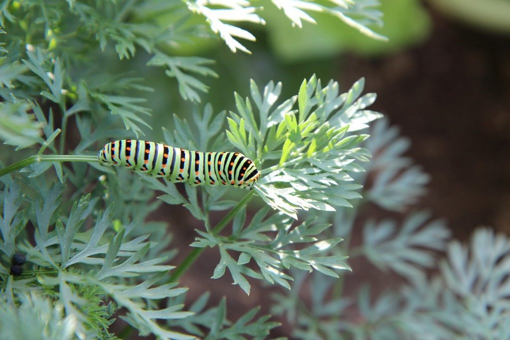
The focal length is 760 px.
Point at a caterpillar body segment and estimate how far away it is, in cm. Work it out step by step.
Position in the image: (182, 164)
Endpoints: (99, 151), (259, 174)
Apparent size = sqrt((259 - 99)**2 + (174 - 151)**2) = 162 px
Real size ~ 4.0 cm
Distance = focal length * real size / apparent size = 760 * 4.0 / 162 = 18.8 cm
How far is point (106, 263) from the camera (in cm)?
17.9
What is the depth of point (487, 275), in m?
0.27
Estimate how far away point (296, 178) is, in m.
0.19
